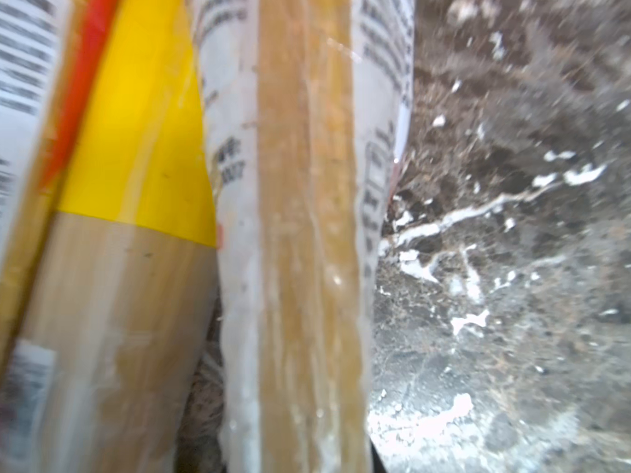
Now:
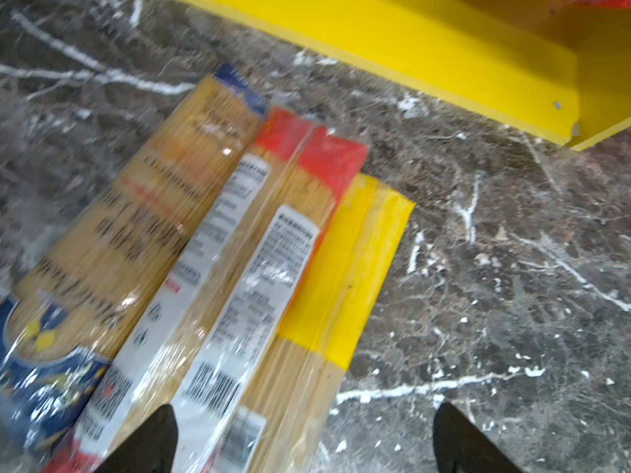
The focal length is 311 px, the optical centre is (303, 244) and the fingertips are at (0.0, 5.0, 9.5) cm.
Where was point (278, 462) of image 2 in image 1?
[81, 414]
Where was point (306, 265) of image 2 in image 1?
[62, 68]
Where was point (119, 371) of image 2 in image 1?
out of view
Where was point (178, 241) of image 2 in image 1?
out of view
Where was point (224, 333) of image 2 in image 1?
out of view
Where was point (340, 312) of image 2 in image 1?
[158, 144]
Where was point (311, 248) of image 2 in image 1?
[65, 33]
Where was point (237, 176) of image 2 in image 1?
out of view
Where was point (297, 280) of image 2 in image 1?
[46, 99]
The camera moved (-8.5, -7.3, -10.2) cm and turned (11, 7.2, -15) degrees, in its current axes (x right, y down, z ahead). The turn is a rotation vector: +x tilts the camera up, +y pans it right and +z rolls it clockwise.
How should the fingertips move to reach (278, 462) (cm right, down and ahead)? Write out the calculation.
Same point in image 1: (81, 414)
Lens distortion: small
Without the rotation = (81, 414) rotated by (-11, -7.2, 15) degrees = (-76, 440)
Parallax in x = -76 − 278 = -354 px
Pixels from centre = -76 − 303 = -379 px
Depth = (focal length × move right − pixels from centre × move ahead) ÷ parallax = (311 × (-8.5) − (-379) × (-10.2)) ÷ (-354) = (-2643.5 − 3865.8) ÷ (-354) = -6509.3 ÷ (-354) = 18.4 cm
Right of the camera ≈ -1.5 cm
Down from the camera ≈ 12.1 cm
From the fingertips = (right, down, depth) − fingertips = (-1.5, 12.1, 18.4) − (0.0, 5.0, 9.5) = (-1.5, 7.1, 8.9) cm
If I closed now, would that point be between the fingertips? no
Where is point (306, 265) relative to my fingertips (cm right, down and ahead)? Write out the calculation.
Same point in image 1: (62, 68)
Lens distortion: small
Without the rotation = (62, 68) rotated by (-11, -7.2, 15) degrees = (72, 68)
Parallax in x = 72 − 306 = -234 px
Pixels from centre = 72 − 303 = -231 px
Depth = (focal length × move right − pixels from centre × move ahead) ÷ parallax = (311 × (-8.5) − (-231) × (-10.2)) ÷ (-234) = (-2643.5 − 2356.2) ÷ (-234) = -4999.7 ÷ (-234) = 21.4 cm
Right of the camera = (x − centre x) × depth ÷ focal length = (306 − 303) × 21.4 ÷ 311 = 0.2 cm
Down from the camera = (y − centre y) × depth ÷ focal length = (265 − 244) × 21.4 ÷ 311 = 1.4 cm
From the fingertips = (right, down, depth) − fingertips = (0.2, 1.4, 21.4) − (0.0, 5.0, 9.5) = (0.2, -3.6, 11.9) cm
If I closed now, would that point be between the fingertips? no
